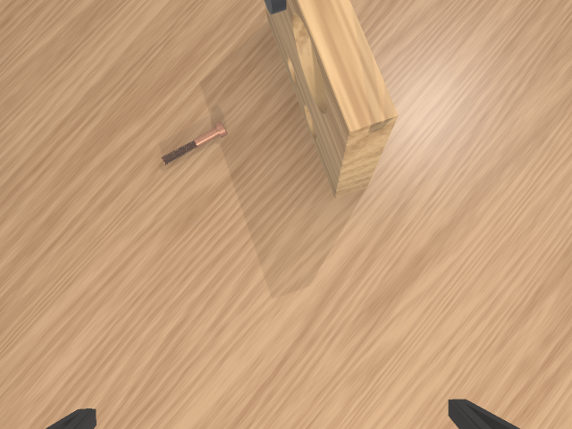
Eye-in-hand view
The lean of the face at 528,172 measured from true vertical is 90°.
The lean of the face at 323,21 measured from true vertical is 90°.
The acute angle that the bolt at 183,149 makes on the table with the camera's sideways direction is 30°.
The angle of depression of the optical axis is 78°.
